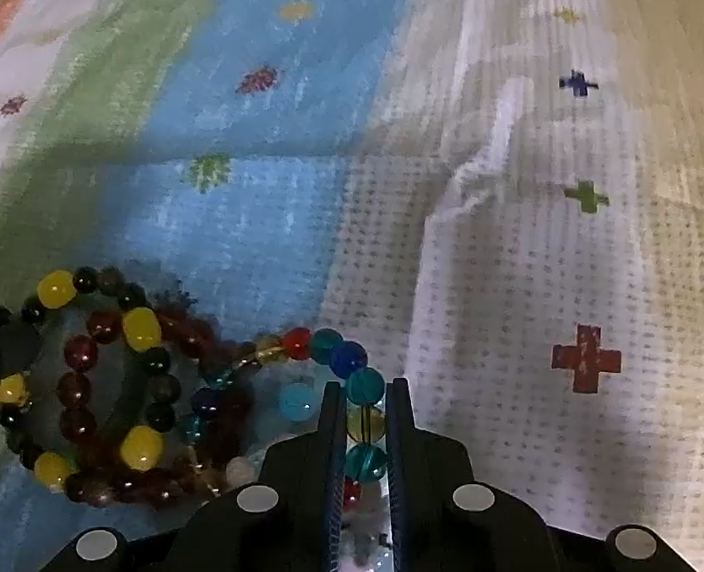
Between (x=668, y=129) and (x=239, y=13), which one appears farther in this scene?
(x=239, y=13)

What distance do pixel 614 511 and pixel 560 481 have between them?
18 mm

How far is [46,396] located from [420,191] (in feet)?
0.515

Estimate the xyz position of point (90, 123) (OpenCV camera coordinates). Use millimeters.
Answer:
(-136, -83, 235)

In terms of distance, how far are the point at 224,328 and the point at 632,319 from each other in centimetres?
12.9

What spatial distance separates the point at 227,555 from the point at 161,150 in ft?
0.616

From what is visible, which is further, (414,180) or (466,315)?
(414,180)

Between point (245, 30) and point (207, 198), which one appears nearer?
point (207, 198)

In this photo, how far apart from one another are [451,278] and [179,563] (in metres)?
0.116

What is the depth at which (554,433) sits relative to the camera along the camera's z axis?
0.429 feet

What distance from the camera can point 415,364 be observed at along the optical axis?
5.84 inches

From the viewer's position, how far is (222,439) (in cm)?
14.6

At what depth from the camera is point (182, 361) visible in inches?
6.45

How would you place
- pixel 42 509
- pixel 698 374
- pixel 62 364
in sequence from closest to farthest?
pixel 698 374, pixel 42 509, pixel 62 364

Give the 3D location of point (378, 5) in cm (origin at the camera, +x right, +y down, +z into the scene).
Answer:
(1.2, -13.8, 23.0)

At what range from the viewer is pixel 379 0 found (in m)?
0.231

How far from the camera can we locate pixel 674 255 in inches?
5.70

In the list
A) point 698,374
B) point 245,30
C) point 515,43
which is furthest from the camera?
point 245,30

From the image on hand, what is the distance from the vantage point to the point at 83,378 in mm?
159

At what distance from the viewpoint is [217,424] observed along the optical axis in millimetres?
147

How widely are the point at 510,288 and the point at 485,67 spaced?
10.1 centimetres

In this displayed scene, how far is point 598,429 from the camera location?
0.128m

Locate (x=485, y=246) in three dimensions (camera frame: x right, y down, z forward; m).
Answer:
(0.042, -0.012, 0.158)
